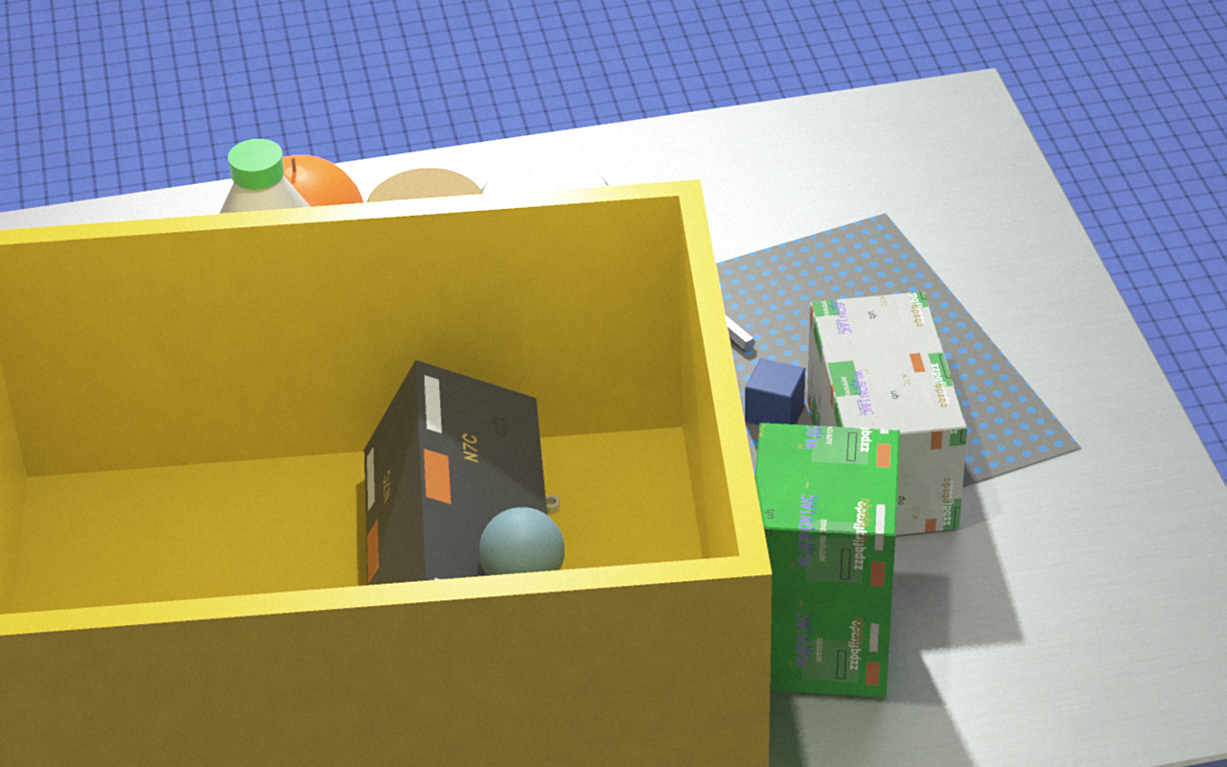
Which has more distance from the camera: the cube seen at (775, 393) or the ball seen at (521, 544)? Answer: The cube.
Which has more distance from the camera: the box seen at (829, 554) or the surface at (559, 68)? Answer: The surface at (559, 68).
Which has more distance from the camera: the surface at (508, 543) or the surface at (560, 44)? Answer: The surface at (560, 44).
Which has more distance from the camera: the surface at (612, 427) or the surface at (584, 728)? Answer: The surface at (612, 427).
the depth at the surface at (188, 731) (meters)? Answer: Roughly 1.29 m.
